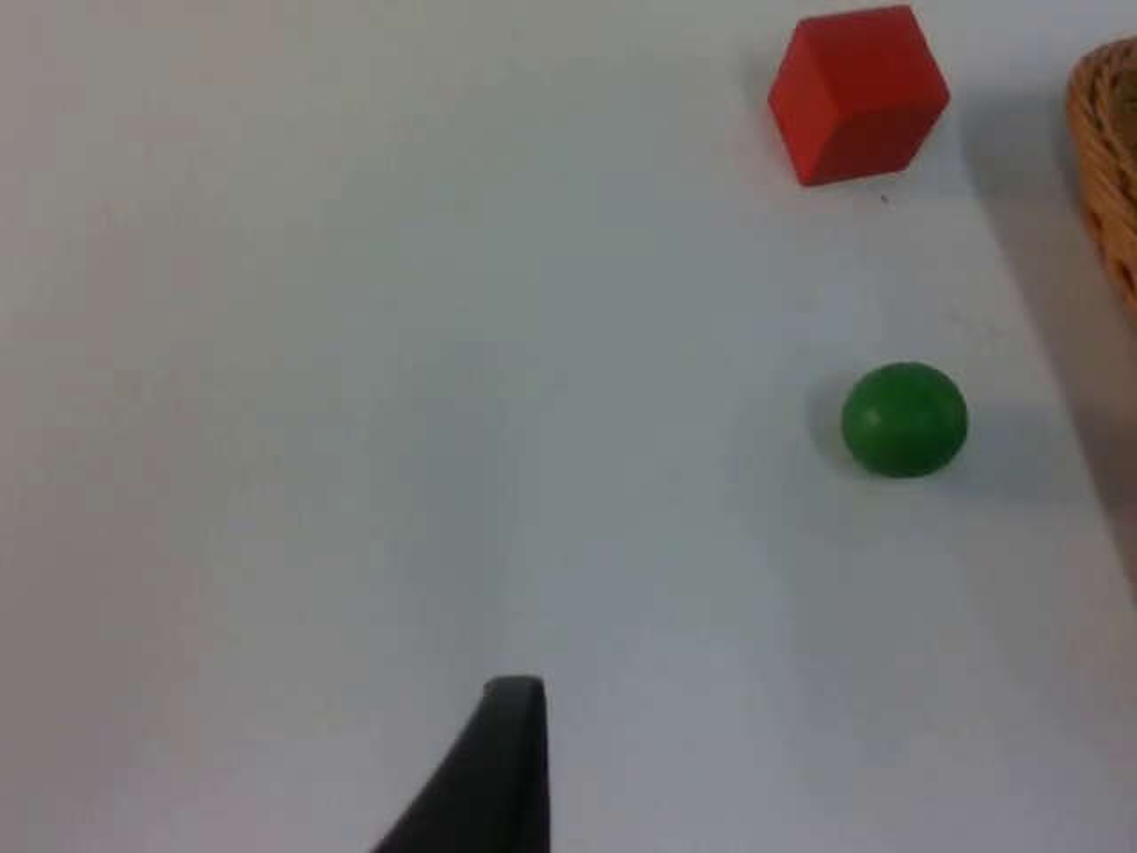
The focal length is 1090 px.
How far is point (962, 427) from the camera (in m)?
0.389
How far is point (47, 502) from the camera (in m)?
0.381
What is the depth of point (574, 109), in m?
0.467
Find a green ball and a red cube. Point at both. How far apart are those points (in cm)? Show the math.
Green ball: at (903, 420), depth ≈ 38.5 cm
Red cube: at (858, 93), depth ≈ 42.4 cm
Difference across the image ≈ 12.7 cm
Depth difference = 42.4 - 38.5 = 3.9 cm
Straight-line distance = √(difference across the image² + depth difference²) = √(12.7² + 3.9²) = 13.3 cm
